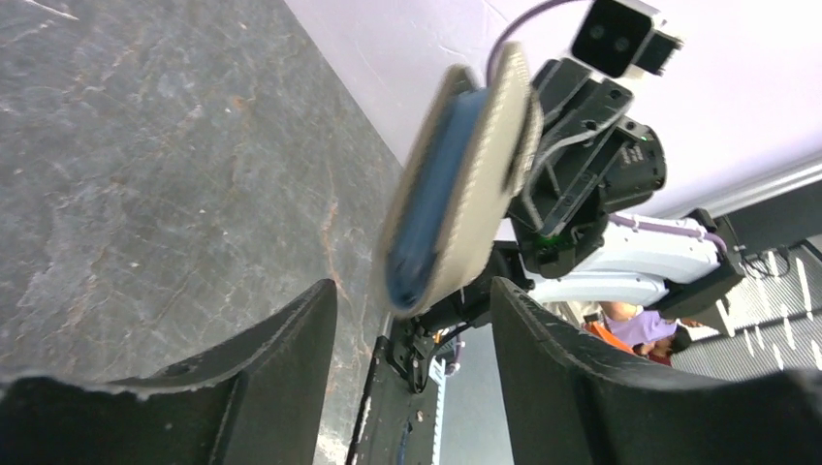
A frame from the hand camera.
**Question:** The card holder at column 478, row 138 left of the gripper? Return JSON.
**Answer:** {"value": false}

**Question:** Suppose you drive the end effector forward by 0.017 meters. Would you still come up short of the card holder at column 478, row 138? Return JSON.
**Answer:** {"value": false}

